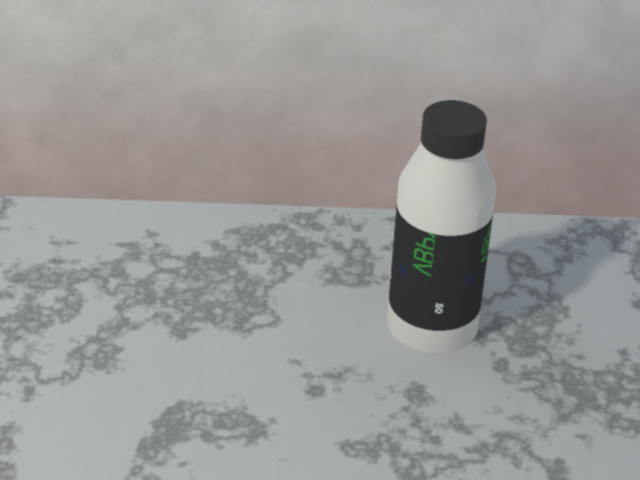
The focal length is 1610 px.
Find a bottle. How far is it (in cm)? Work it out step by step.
Pixel: (442, 232)
Edges: (395, 222), (490, 231)
Apparent span = √((490 − 395)² + (231 − 222)²) = 95 px
Physical span ≈ 4.6 cm
Distance from the camera = focal length × physical span ÷ apparent span = 1610 × 4.6 ÷ 95 = 78.0 cm
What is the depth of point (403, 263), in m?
0.788
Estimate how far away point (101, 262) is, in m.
0.858
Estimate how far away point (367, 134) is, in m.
0.968
